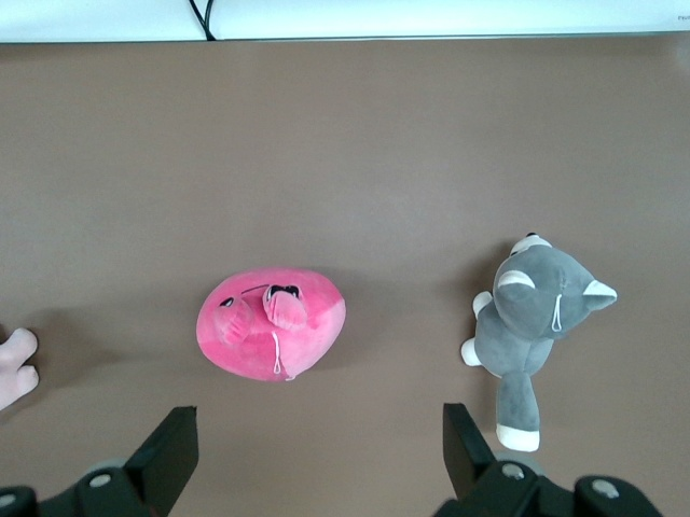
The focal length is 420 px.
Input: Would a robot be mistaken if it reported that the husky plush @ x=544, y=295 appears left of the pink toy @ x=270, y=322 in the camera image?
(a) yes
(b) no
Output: (a) yes
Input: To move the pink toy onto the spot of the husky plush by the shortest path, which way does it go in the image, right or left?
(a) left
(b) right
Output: (b) right
